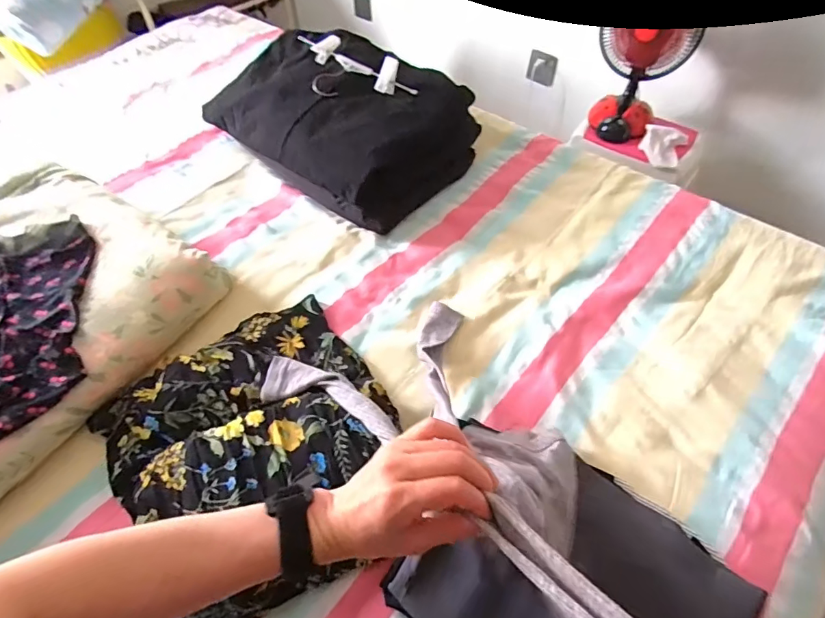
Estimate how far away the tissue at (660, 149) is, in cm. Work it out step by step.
Endpoints: (638, 145), (678, 161)
Real span ≈ 10.8 cm
Span in pixels = √((678 − 638)² + (161 − 145)²) = 43 px
Focal length ≈ 470 px
Depth = focal length × real span ÷ span in pixels = 470 × 10.8 ÷ 43 = 118.0 cm
